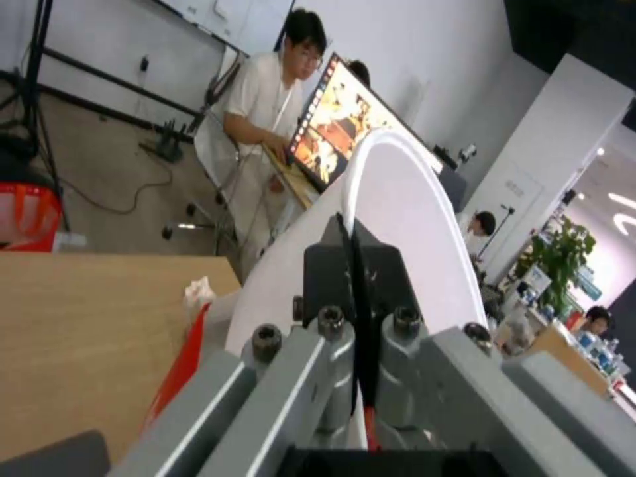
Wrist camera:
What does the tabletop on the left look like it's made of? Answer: It looks like light brown wood or a wood-effect laminate.
How far away from the viewer does the spot at <106, 191> sit? (Unit: feet) Format: JSON Answer: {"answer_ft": 6.7}
What depth does the camera see the thin white wall located at <397, 218> at? (Unit: feet) Format: JSON Answer: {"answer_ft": 0.8}
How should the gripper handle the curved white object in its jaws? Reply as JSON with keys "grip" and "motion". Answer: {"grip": "gentle but secure, just enough force to stop it slipping without bending the rim", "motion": "lift slowly and keep it clear of the table edge"}
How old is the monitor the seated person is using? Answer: I can't tell the monitor's age from this photo.
